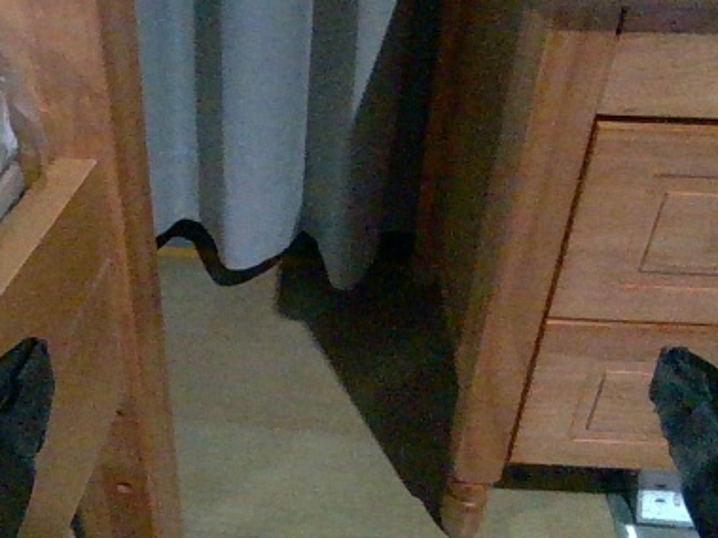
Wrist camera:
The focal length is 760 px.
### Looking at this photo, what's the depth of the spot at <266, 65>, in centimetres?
75.8 cm

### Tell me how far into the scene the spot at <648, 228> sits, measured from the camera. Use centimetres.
45.6 cm

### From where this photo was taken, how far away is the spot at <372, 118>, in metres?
0.797 m

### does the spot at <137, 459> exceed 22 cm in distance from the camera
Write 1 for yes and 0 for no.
1

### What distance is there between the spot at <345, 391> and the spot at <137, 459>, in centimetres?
33.5 cm

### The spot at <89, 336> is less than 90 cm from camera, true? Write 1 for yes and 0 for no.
1

